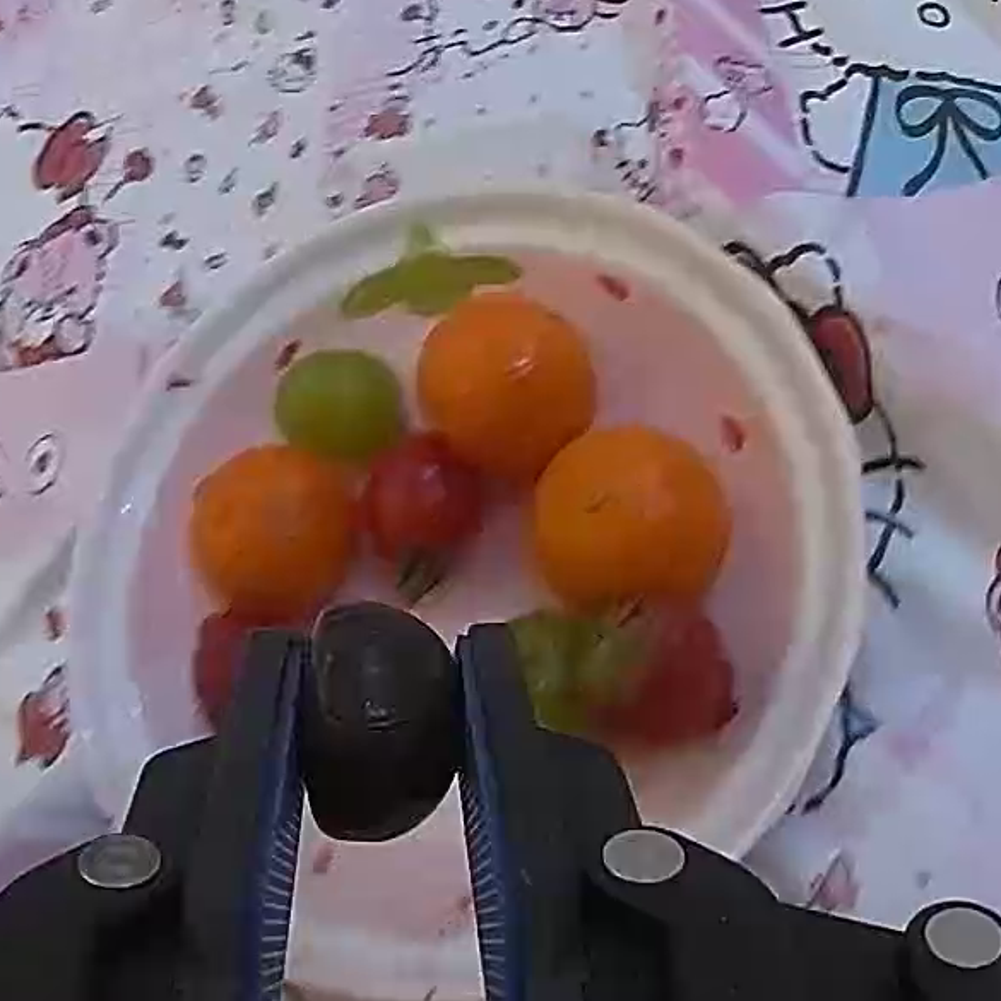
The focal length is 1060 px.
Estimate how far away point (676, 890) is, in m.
0.075
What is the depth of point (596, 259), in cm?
25.8
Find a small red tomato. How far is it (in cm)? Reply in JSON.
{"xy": [418, 509], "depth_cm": 24.4}
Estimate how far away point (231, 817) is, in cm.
8.5
